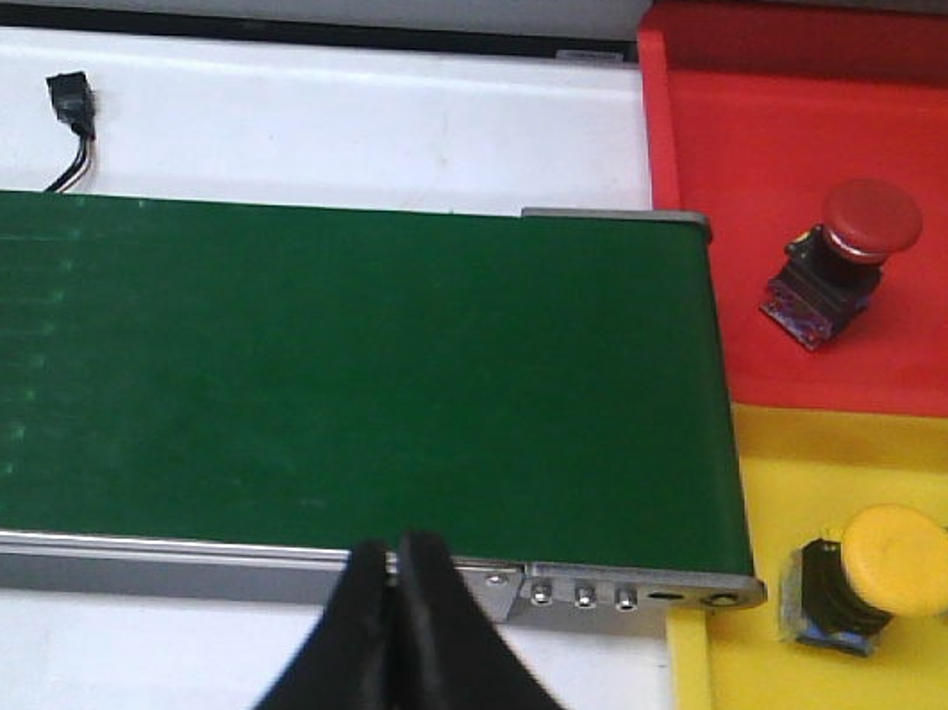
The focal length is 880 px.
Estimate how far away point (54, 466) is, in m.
0.313
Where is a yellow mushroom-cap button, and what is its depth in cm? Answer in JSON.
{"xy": [902, 561], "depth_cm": 28.6}
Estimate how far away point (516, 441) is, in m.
0.318
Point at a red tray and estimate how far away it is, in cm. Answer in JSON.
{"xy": [775, 102], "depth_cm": 49.1}
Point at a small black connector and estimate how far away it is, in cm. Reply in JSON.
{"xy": [72, 100], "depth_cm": 47.6}
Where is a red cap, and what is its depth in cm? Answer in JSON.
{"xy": [873, 222], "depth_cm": 35.3}
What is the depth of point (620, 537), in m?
0.300
